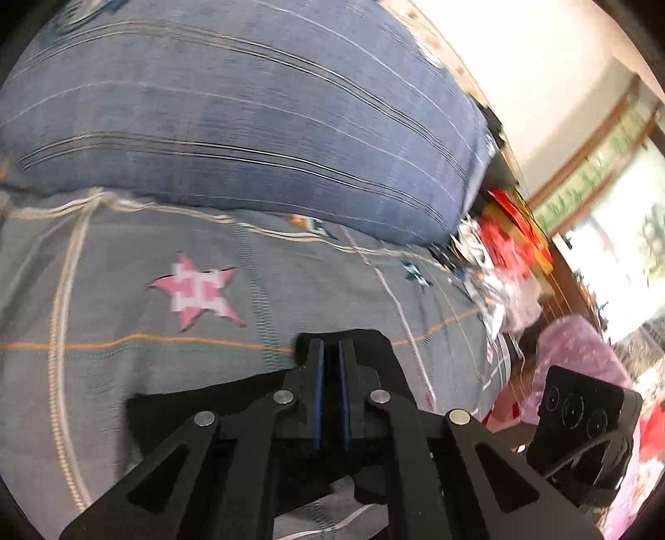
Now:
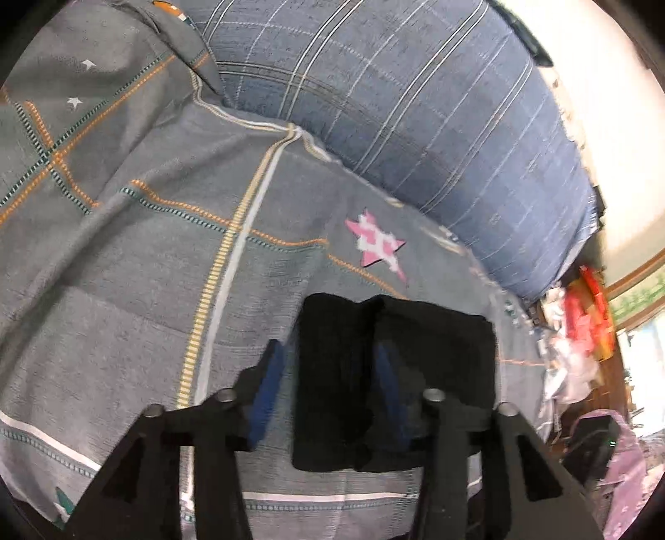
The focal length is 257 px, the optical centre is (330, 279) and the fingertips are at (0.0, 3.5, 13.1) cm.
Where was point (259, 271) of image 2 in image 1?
[81, 387]
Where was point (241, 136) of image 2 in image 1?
[47, 234]
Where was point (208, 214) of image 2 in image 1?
[32, 345]
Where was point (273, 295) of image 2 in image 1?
[98, 406]
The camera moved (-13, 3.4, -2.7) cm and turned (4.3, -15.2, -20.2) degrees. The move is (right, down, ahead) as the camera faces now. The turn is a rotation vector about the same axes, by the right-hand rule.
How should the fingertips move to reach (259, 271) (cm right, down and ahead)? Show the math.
Same point in image 1: (81, 387)
Lens distortion: too large to triangulate
Depth ≈ 19.1 cm
Right of the camera = (x − centre x) × depth / focal length = (259 − 330) × 19.1 / 257 = -5.3 cm
Down from the camera = (y − centre y) × depth / focal length = (271 − 279) × 19.1 / 257 = -0.6 cm
From the fingertips = (right, down, depth) − fingertips = (-5.3, -0.6, 19.1) − (0.0, 3.5, 13.1) = (-5.3, -4.1, 6.0) cm
Between the fingers? no
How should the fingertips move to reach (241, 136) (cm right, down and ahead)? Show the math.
Same point in image 1: (47, 234)
Lens distortion: too large to triangulate
Depth ≈ 23.2 cm
Right of the camera ≈ -9.5 cm
Down from the camera ≈ -15.3 cm
From the fingertips = (right, down, depth) − fingertips = (-9.5, -15.3, 23.2) − (0.0, 3.5, 13.1) = (-9.5, -18.8, 10.1) cm
Between the fingers? no
